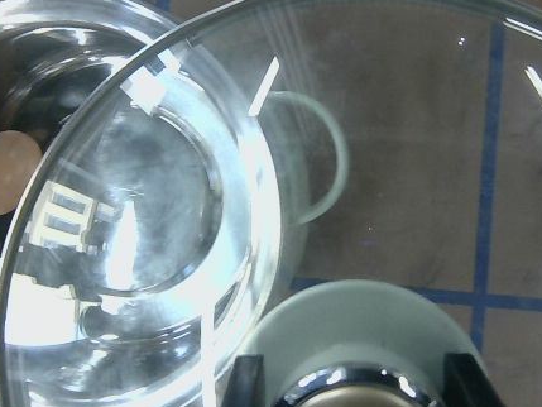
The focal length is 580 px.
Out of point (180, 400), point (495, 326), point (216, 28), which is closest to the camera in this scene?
point (216, 28)

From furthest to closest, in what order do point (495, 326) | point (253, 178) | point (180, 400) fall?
point (495, 326) > point (253, 178) > point (180, 400)

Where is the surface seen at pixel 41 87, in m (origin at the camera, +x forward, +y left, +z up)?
(0.383, 0.147, 0.075)

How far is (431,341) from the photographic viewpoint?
0.515 feet

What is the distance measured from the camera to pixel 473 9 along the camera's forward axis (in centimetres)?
21.1

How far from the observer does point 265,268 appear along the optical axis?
308 millimetres

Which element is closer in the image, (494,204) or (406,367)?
(406,367)

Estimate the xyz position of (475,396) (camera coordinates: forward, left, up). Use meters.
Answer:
(0.130, -0.046, -0.043)

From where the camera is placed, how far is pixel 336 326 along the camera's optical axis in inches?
6.39

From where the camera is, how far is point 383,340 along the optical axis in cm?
15.8

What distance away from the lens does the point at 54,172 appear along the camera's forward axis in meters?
0.215

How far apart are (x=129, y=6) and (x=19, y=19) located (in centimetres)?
6.4

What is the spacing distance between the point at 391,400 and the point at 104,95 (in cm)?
14.1

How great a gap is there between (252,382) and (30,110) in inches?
12.18

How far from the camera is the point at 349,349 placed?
15.4 centimetres

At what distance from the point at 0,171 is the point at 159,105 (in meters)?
0.198

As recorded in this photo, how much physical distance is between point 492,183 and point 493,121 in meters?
0.054

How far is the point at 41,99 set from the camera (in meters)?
0.387

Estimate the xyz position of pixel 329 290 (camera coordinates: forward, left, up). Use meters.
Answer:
(0.169, -0.017, -0.025)

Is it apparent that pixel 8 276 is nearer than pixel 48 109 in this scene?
Yes

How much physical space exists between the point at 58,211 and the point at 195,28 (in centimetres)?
8.4

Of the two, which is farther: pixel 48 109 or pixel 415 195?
pixel 48 109

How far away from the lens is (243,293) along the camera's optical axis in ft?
0.998
